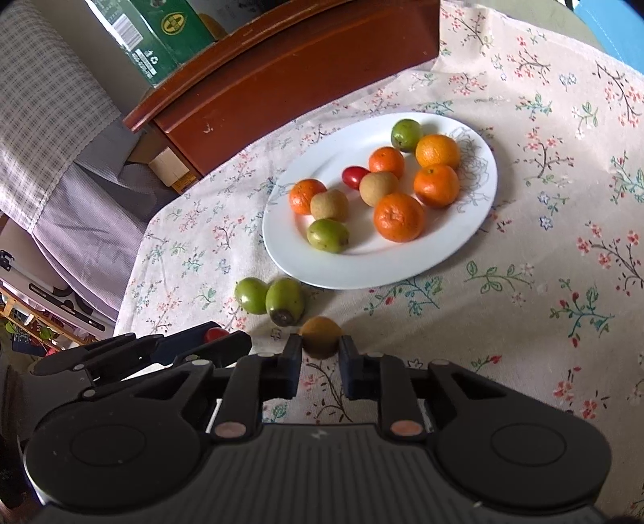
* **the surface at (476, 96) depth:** 25.7 cm
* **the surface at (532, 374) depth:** 11.7 cm
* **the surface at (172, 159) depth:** 52.2 cm
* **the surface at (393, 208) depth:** 18.2 cm
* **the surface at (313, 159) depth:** 29.7 cm
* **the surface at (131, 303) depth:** 34.5 cm
